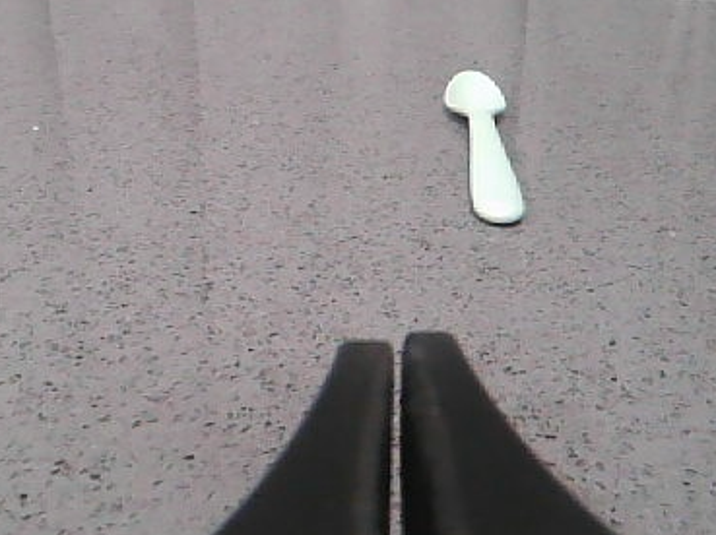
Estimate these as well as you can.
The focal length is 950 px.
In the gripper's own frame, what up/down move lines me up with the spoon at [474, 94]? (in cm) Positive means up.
-8.4

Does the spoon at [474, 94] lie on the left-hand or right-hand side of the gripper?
right

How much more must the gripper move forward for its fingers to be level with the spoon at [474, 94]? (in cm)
38.6

